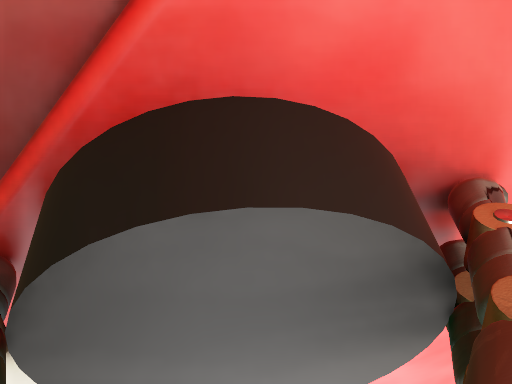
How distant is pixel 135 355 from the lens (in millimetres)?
99

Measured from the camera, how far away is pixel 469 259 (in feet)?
0.298

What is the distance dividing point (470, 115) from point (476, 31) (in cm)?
2.1

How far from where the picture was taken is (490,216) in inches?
3.70

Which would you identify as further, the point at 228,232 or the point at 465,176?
the point at 465,176

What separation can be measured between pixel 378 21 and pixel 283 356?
7.9cm

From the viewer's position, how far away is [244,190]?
0.227 feet

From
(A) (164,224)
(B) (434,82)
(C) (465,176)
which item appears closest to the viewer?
(A) (164,224)

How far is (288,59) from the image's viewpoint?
8.3cm

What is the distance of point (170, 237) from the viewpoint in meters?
0.070

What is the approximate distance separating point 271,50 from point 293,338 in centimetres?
6.4

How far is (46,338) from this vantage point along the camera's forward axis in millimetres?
89

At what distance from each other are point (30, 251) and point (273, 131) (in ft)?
0.176

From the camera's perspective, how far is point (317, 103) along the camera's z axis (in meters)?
0.091

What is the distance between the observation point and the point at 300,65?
8.4 cm

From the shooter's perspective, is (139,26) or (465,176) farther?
(465,176)

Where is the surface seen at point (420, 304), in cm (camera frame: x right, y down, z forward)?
(3.6, 2.5, 9.6)

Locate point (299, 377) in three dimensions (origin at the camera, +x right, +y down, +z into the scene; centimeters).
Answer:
(1.2, 5.1, 12.0)

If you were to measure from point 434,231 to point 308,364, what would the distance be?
0.176 feet

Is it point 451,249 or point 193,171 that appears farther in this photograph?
point 451,249

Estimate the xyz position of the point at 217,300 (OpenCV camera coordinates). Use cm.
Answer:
(-0.8, 2.1, 8.6)

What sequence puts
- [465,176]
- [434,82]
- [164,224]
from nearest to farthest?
[164,224]
[434,82]
[465,176]

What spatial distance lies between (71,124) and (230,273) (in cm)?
4.4
